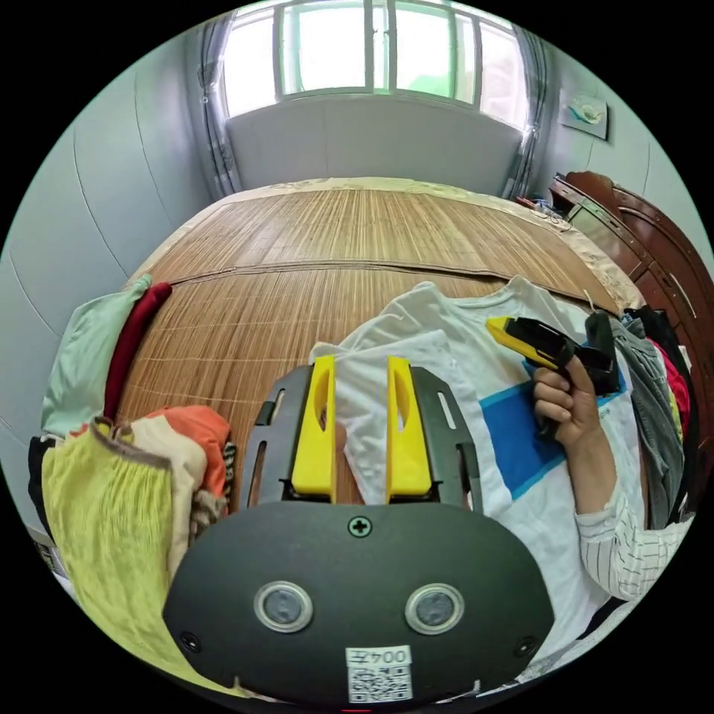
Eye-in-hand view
1. What's the distance to the point at (547, 404) from the camera position?
The camera is 206 millimetres from the point at (547, 404).
2. I'd like the distance from the camera to the point at (333, 352).
Maybe 262 millimetres.
3. Give the depth of the point at (536, 413) relative to the camera.
Estimated at 220 millimetres.
4. What depth would a depth sensor at the camera report for the point at (516, 355)?
275 millimetres, roughly.
